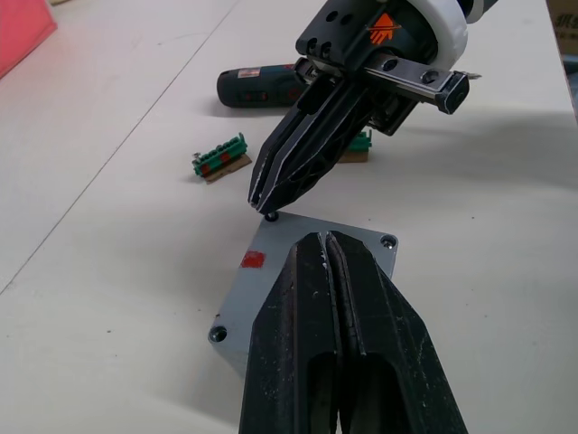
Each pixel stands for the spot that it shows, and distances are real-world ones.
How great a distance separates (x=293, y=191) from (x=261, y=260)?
0.035 m

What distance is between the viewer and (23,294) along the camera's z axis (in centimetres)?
24.1

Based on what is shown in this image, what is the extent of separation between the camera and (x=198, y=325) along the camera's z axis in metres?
0.209

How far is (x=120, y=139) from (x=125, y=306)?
0.176 metres

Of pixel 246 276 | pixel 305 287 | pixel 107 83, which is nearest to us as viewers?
pixel 305 287

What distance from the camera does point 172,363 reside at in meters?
0.198

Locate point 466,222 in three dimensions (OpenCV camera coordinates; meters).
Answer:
(0.118, 0.005, 0.234)

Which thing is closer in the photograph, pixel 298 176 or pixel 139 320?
pixel 298 176

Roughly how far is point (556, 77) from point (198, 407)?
0.403m

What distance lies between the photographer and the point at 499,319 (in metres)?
0.194

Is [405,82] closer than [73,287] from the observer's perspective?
Yes

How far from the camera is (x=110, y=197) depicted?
0.938ft

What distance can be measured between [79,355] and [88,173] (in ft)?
0.541

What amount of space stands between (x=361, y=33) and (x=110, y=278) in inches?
8.37

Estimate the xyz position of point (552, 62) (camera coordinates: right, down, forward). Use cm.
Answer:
(25.9, -14.9, 34.2)

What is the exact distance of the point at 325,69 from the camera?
0.530 ft

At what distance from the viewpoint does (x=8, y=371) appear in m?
0.208

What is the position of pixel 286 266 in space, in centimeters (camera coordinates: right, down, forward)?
(0.0, 1.1, 7.7)

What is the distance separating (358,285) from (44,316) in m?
0.240

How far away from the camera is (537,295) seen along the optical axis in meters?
0.200

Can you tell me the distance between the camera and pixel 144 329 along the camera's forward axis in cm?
21.2

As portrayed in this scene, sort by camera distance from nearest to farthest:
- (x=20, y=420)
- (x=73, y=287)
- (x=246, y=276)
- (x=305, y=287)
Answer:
(x=305, y=287) < (x=246, y=276) < (x=20, y=420) < (x=73, y=287)

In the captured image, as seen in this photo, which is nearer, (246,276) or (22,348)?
(246,276)
